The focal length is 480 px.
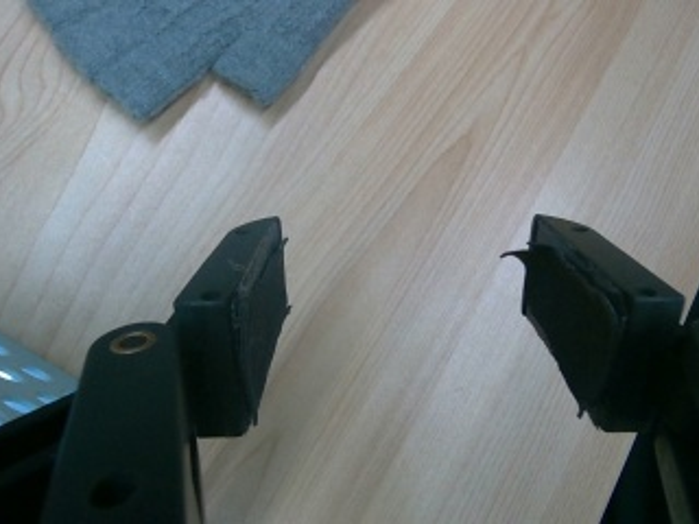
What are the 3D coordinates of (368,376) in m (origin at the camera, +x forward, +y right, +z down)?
(0.180, 0.007, 0.044)

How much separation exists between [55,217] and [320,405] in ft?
0.392

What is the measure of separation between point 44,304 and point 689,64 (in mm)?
298

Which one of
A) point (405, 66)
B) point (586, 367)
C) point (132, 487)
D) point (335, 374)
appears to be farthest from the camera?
point (405, 66)

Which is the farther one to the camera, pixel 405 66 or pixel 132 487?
pixel 405 66

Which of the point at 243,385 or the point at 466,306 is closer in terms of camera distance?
the point at 243,385

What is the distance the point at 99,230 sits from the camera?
0.591 ft

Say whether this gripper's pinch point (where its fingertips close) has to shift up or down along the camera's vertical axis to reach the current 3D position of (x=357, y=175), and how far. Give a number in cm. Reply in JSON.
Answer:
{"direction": "up", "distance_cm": 3.1}

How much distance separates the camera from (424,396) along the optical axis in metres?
0.181

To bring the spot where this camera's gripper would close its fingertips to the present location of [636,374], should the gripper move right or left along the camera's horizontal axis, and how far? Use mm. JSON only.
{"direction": "right", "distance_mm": 35}

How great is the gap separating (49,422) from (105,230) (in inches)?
4.93

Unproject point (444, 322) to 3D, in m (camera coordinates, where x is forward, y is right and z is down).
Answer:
(0.187, 0.038, 0.024)

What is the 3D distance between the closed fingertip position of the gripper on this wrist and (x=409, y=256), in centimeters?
8.4

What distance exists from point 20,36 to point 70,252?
0.089m

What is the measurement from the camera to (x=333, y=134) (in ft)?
0.642

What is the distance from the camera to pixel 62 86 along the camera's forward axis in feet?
0.619

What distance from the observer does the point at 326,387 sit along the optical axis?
0.584 feet

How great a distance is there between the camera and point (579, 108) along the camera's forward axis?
8.24 inches

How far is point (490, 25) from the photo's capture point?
0.697ft

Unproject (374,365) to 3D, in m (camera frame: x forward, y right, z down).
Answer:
(0.181, 0.010, 0.040)

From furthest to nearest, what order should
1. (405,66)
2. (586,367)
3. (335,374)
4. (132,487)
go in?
(405,66) → (335,374) → (586,367) → (132,487)

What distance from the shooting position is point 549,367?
0.615ft

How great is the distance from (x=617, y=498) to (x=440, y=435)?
0.256 ft

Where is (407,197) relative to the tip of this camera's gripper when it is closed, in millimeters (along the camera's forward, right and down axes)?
(87, 13, -22)

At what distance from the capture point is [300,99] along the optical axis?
19.7 cm

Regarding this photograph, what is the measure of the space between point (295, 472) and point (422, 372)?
59 millimetres
